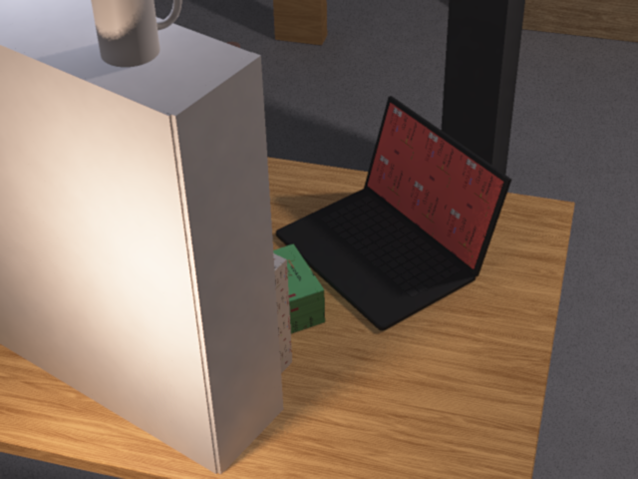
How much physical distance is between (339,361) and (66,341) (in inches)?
17.00

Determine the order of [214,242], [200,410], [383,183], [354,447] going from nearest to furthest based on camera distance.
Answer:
[214,242]
[200,410]
[354,447]
[383,183]

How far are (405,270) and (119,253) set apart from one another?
63.9 centimetres

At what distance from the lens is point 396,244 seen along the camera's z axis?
1.975 metres

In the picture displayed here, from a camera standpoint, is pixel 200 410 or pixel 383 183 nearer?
pixel 200 410

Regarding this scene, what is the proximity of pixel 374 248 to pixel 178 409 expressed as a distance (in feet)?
1.783

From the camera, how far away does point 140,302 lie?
1471 mm

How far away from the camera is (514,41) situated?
280.7 centimetres

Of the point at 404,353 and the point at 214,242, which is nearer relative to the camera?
the point at 214,242

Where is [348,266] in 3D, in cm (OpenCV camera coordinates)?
(5.2, 4.8, 193.5)

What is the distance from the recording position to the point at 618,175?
3393 mm

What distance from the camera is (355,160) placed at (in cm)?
348.0

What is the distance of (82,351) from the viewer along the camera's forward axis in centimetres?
165.9

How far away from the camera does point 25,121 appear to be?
1.391 meters

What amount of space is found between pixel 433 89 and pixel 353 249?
191.4cm

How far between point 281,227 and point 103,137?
764mm

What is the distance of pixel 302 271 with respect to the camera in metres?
1.833

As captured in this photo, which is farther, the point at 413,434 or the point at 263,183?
the point at 413,434

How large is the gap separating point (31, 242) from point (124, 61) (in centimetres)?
39.8

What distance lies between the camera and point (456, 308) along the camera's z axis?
1.867 meters

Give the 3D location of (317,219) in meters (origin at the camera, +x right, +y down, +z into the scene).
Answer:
(-0.003, -0.038, 2.037)

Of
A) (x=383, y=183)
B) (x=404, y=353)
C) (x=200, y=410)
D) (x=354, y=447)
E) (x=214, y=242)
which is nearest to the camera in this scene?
(x=214, y=242)

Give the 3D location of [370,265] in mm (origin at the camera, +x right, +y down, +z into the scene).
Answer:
(90, 46, 1936)
